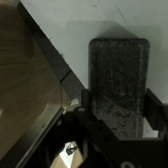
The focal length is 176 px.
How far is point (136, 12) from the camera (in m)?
0.164
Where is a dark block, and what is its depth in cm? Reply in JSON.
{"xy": [118, 76], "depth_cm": 14.8}
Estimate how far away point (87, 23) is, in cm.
17.1
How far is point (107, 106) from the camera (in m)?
0.155
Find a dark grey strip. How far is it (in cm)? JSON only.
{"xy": [45, 52], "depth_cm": 99.0}
